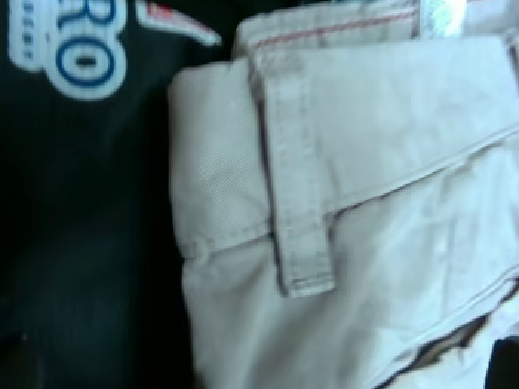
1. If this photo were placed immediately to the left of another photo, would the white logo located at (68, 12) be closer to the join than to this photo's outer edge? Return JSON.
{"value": "no"}
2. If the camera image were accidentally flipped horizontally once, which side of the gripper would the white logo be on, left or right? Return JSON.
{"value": "right"}
